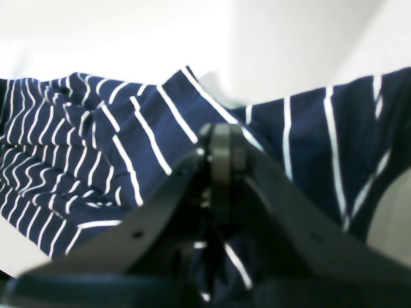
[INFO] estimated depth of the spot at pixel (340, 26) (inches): 6
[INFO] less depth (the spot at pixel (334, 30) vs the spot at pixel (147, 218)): spot at pixel (147, 218)
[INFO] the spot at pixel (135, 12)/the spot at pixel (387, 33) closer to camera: spot at pixel (387, 33)
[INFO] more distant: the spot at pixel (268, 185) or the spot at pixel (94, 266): spot at pixel (268, 185)
